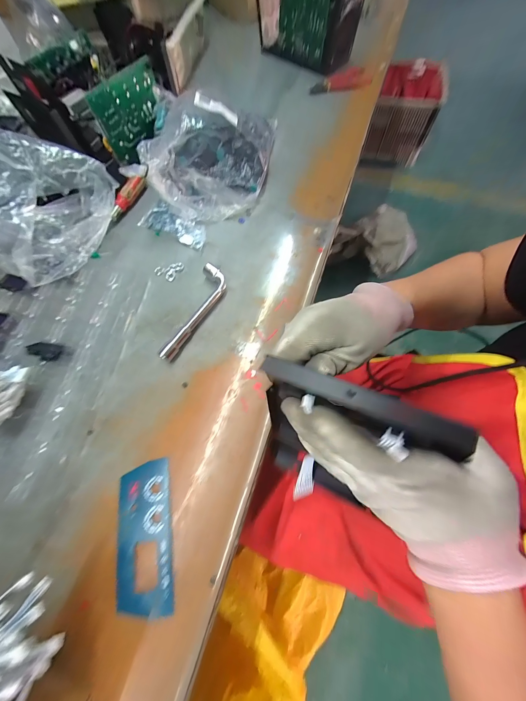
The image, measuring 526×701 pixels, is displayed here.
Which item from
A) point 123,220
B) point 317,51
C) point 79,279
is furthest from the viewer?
point 317,51

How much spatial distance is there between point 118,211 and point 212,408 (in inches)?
15.73

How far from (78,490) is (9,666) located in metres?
0.144

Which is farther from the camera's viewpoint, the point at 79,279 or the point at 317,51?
the point at 317,51

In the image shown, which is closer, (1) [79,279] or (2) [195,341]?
(2) [195,341]

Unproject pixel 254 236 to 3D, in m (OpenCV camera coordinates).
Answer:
(-0.015, -0.193, 0.432)

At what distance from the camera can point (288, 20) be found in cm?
67.6

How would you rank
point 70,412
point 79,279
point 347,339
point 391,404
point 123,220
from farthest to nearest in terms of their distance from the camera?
1. point 123,220
2. point 79,279
3. point 70,412
4. point 347,339
5. point 391,404

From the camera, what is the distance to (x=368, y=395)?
6.04 inches

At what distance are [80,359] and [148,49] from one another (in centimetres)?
55.2

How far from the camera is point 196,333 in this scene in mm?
369

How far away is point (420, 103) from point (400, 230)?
69.1 cm

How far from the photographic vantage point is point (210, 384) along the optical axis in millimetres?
344

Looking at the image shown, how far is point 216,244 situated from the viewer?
431 millimetres

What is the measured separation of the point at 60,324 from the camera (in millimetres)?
377

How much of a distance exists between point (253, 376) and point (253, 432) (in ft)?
0.235

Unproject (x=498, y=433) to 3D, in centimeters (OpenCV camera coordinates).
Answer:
(18.1, 6.3, 19.6)

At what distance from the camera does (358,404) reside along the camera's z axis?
5.94 inches

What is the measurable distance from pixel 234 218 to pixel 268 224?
6.6 centimetres

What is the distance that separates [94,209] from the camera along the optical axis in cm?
40.2

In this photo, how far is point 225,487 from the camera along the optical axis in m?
0.302

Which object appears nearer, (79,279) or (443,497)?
(443,497)

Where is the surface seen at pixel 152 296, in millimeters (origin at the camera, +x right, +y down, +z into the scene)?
(-171, -84, 397)
